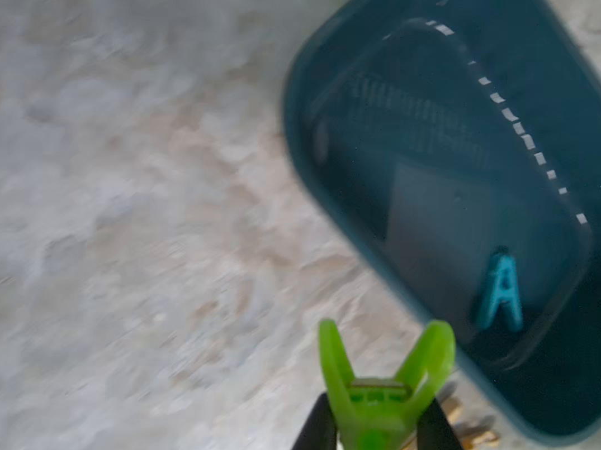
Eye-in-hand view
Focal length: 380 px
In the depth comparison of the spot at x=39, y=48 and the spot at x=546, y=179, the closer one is the spot at x=39, y=48.
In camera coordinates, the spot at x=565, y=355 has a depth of 220 millimeters.
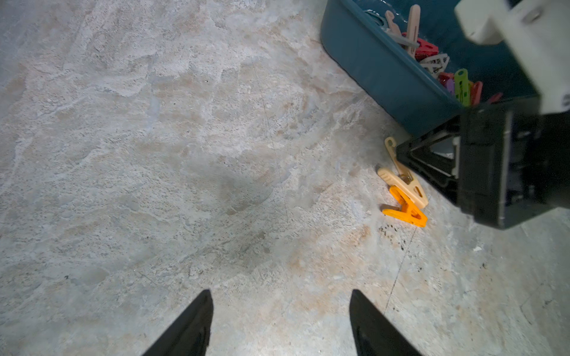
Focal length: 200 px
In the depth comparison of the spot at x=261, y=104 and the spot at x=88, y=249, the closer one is the spot at x=88, y=249.
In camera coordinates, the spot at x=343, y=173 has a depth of 211 millimeters.
